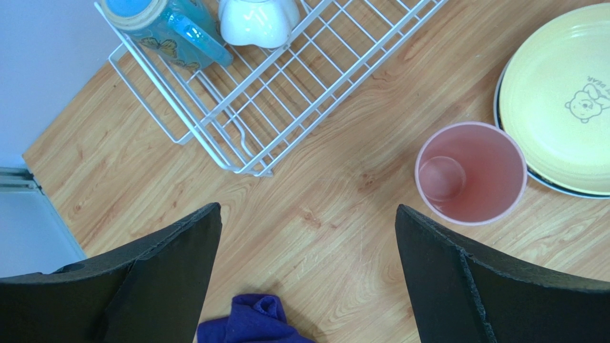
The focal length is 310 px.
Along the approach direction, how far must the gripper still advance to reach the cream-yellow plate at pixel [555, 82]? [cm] About 22.4 centimetres.
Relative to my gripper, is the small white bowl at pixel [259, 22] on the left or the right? From what I can see, left.
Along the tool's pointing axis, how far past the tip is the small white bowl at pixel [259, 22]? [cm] About 26.1 centimetres along the axis.
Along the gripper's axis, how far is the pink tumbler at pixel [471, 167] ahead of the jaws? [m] The pink tumbler at pixel [471, 167] is 0.155 metres ahead.
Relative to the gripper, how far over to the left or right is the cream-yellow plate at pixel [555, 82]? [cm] Looks like 27.8 centimetres to the right.
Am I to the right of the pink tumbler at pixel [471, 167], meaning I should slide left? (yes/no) no
